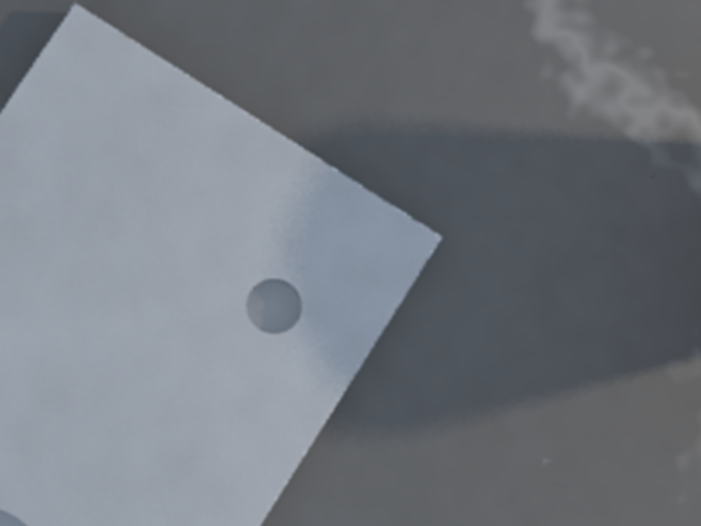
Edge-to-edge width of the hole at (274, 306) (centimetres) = 1.7 centimetres
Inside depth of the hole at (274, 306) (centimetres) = 0.6 centimetres
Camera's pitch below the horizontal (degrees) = 78°
